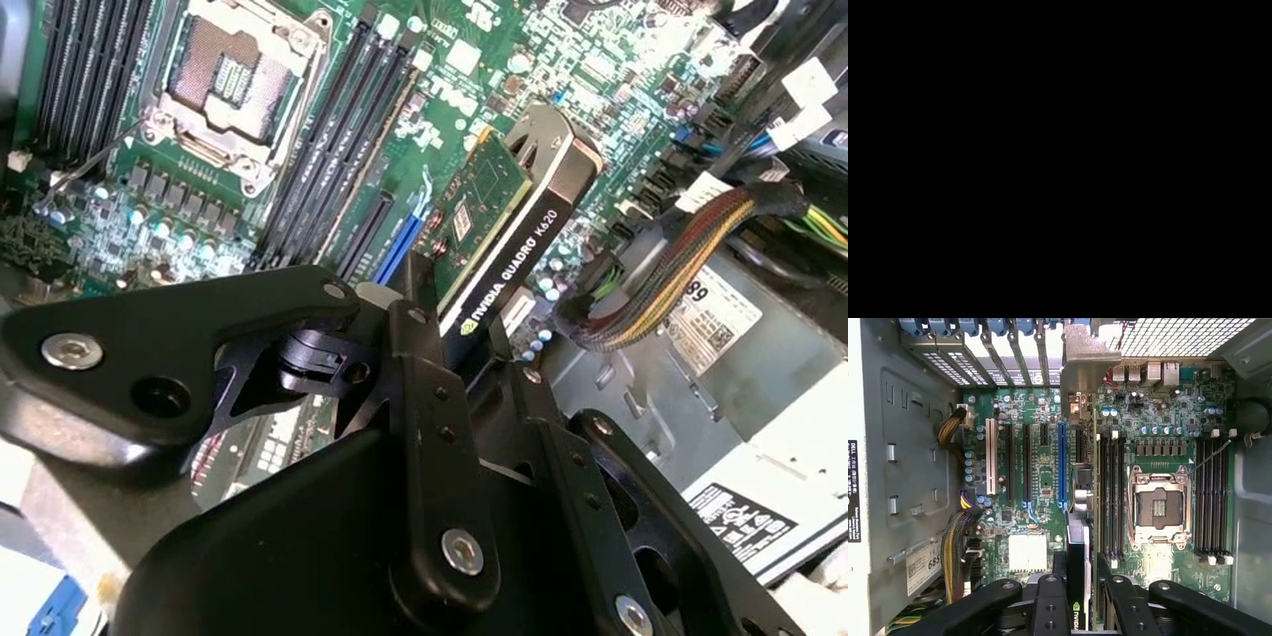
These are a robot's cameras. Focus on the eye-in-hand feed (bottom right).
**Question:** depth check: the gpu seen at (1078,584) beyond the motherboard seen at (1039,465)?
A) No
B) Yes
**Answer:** A

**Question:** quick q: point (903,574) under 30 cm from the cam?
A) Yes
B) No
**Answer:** A

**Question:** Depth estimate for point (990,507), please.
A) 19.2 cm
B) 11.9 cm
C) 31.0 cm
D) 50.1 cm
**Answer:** C

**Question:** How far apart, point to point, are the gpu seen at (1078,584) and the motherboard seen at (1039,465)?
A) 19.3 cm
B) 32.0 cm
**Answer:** A

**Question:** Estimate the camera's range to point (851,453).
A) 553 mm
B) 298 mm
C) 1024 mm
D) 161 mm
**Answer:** D

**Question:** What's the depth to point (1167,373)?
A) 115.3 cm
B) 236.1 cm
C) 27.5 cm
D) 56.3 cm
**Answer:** C

